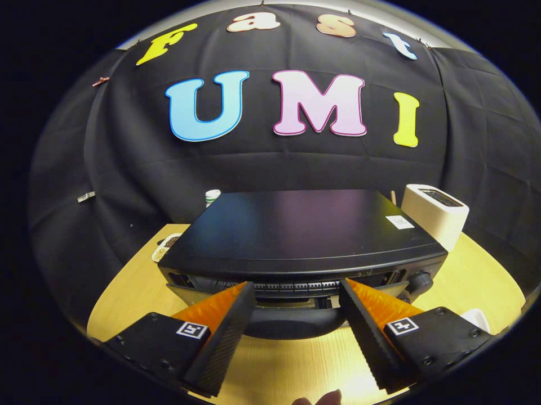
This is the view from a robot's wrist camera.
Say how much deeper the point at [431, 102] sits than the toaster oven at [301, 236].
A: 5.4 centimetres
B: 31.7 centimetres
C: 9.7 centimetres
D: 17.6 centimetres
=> B
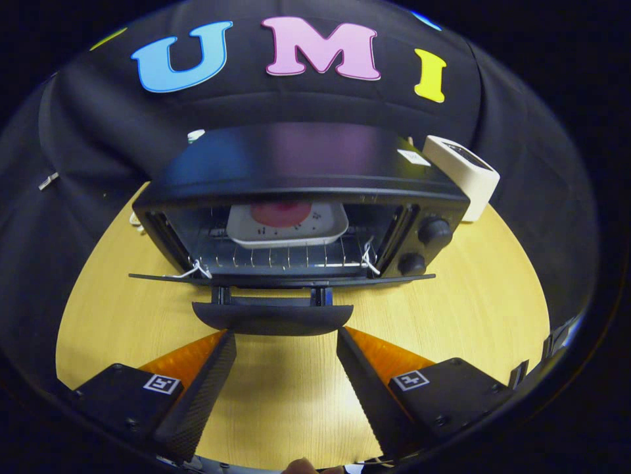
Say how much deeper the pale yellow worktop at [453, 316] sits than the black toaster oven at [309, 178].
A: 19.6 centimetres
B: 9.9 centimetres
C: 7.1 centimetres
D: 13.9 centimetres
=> B
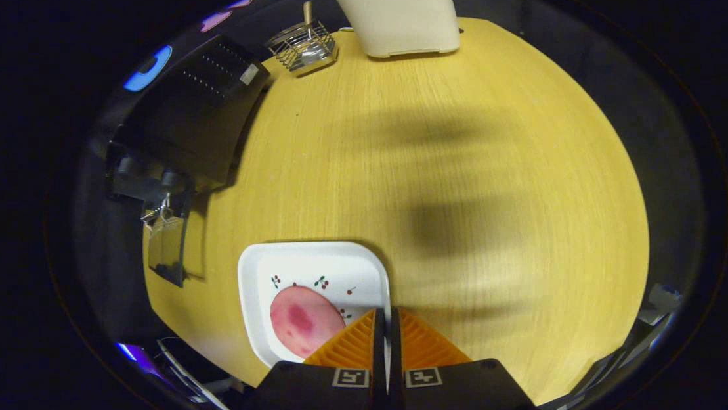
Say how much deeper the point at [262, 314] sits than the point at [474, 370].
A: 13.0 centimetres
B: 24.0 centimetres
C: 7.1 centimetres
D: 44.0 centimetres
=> A
